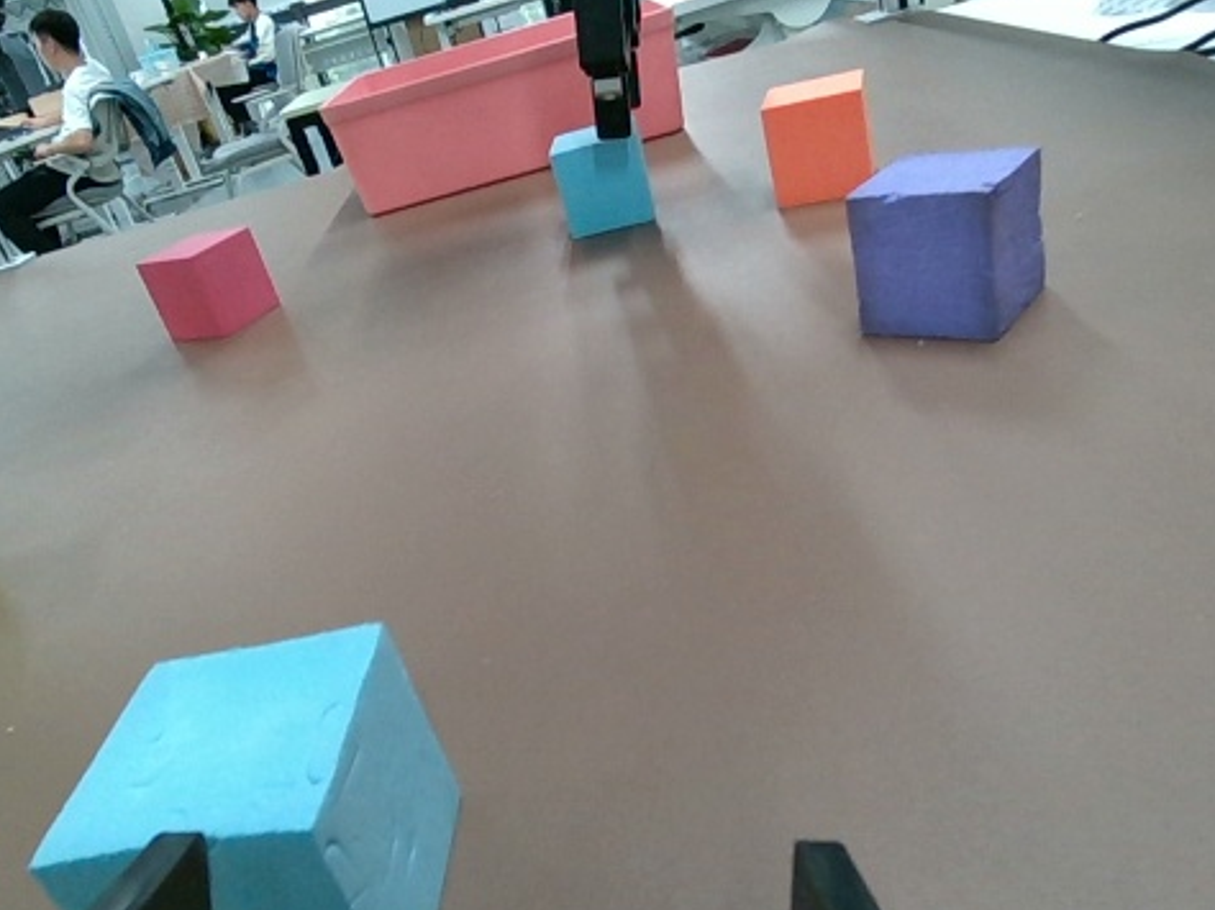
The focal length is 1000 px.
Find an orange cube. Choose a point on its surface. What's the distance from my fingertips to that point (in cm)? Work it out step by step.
Where the fingertips would meet: pixel (510, 860), depth ≈ 16.4 cm
Orange cube: pixel (816, 129), depth ≈ 59.9 cm
Ahead = object depth − fingertip depth = 59.9 − 16.4 = 43.5 cm
Right of the fingertips ≈ 15.7 cm
Down from the fingertips ≈ -28.3 cm
Straight-line distance = √(ahead² + right² + down²) = √(43.5² + 15.7² + (-28.3)²) = 54.2 cm
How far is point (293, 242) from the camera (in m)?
0.920
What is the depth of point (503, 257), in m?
0.691
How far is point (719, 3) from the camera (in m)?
2.203
